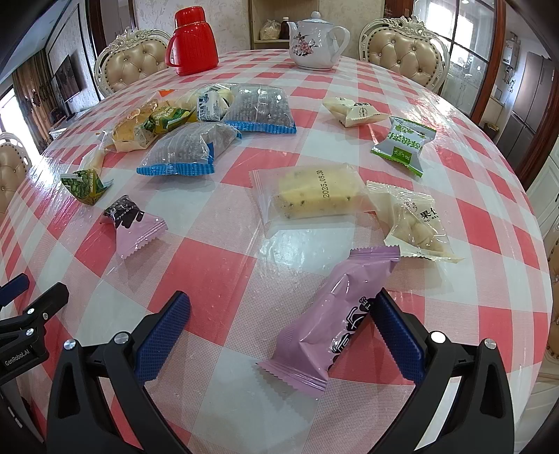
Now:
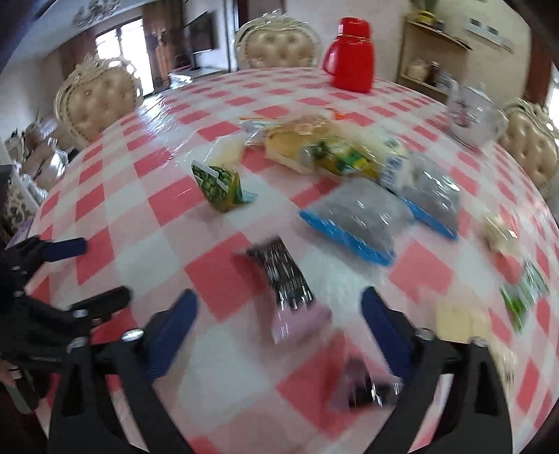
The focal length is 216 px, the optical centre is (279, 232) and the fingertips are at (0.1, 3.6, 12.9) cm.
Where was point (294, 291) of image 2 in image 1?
[129, 217]
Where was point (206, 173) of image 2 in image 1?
[70, 179]
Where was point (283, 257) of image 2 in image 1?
[124, 202]
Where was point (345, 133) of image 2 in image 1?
[173, 101]
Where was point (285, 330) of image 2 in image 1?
[127, 248]
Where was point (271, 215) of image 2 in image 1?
[124, 187]
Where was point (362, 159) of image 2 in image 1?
[185, 112]
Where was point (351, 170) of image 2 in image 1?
[171, 122]
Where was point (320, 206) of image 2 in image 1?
[148, 157]
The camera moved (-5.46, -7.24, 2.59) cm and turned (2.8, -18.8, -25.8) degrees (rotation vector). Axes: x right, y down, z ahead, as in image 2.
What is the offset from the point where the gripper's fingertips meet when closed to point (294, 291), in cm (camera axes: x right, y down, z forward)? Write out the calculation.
In image 1: (129, 217)
Lens distortion: too large to triangulate
Estimated depth ≈ 11.9 cm
Right of the camera = (x - centre x) · depth / focal length = (294 - 279) · 11.9 / 216 = 0.8 cm
Down from the camera = (y - centre y) · depth / focal length = (291 - 232) · 11.9 / 216 = 3.3 cm
From the fingertips = (right, down, depth) - fingertips = (0.8, 3.3, 11.9) - (0.1, 3.6, 12.9) = (0.7, -0.3, -1.0) cm
Between the fingers? yes
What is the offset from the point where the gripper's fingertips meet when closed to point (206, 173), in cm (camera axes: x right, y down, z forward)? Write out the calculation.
In image 1: (70, 179)
Lens distortion: too large to triangulate
Estimated depth ≈ 16.9 cm
Right of the camera ≈ -6.2 cm
Down from the camera ≈ -5.0 cm
From the fingertips = (right, down, depth) - fingertips = (-6.2, -5.0, 16.9) - (0.1, 3.6, 12.9) = (-6.3, -8.6, 4.0) cm
Between the fingers? no
